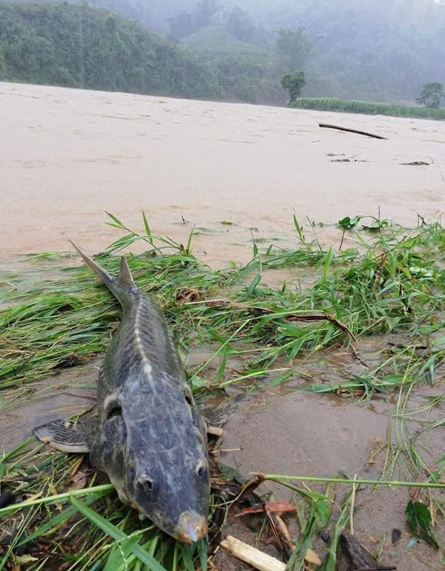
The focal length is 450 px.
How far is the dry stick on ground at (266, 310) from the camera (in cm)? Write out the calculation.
Opposite edges: (205, 301), (355, 337)
Actual size ≈ 31.3 cm
Apparent size = √((355 - 205)² + (337 - 301)²) = 154 px
Depth = focal length × actual size / apparent size = 450 × 31.3 / 154 = 91.5 cm
